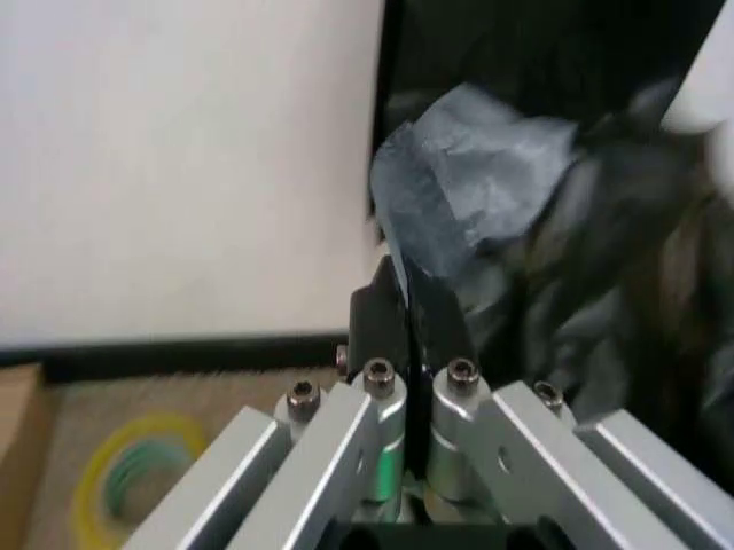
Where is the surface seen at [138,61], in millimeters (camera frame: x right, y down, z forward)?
(-199, -140, 319)

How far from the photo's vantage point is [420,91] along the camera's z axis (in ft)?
1.069

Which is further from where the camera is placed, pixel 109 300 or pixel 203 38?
pixel 109 300

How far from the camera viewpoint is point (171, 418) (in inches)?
16.41

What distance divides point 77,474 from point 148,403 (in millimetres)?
87

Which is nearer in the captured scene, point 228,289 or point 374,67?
point 374,67

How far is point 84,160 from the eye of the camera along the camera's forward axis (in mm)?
350

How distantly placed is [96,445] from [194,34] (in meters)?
0.367

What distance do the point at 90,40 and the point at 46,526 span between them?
1.182 ft

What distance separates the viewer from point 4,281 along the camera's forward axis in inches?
15.52

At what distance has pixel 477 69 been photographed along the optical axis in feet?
1.058

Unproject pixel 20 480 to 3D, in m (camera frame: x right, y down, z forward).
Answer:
(-0.349, 0.154, 0.369)

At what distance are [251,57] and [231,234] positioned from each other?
14.9 centimetres

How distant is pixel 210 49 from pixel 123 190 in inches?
5.71

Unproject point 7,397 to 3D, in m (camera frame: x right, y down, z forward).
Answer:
(-0.378, 0.095, 0.385)

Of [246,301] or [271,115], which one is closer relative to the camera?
[271,115]

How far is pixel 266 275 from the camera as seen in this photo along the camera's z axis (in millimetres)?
457

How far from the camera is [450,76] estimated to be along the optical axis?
1.053ft

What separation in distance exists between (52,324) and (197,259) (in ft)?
0.607

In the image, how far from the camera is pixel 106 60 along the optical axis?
314 millimetres

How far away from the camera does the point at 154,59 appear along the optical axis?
32.0 cm
